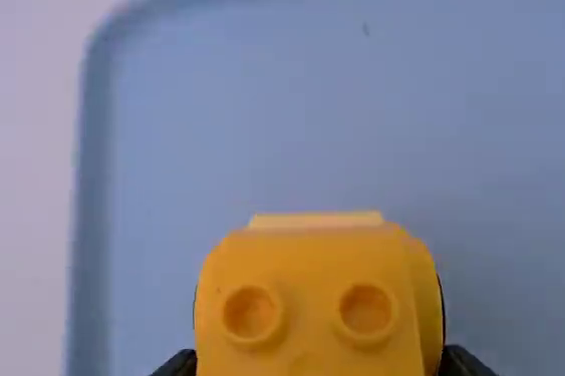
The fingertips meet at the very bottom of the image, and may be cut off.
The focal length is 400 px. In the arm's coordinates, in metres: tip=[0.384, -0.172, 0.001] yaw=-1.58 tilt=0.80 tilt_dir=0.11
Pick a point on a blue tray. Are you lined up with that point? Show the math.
Blue tray: at (252, 100)
Spot straight below the gripper: (325, 370)
Error right in the image: about -0.035 m
Error up in the image: about 0.106 m
Image right, in the arm's axes = (cos(yaw), sin(yaw)) = (cos(-1.58), sin(-1.58)) = (-0.009, -1.000)
Image up, in the arm's axes = (-sin(yaw), cos(yaw)) = (1.000, -0.009)
Move = error right * image right + error up * image up = -0.035 * (-0.009, -1.000) + 0.106 * (1.000, -0.009) = (0.106, 0.034) m
Goal = tip + move = (0.384, -0.172) + (0.106, 0.034) = (0.490, -0.138) m
Distance to move = sqrt(0.106^2 + 0.034^2) = 0.111 m
Lined up (within 0.02 m)? 0.111 >= 0.02, so no
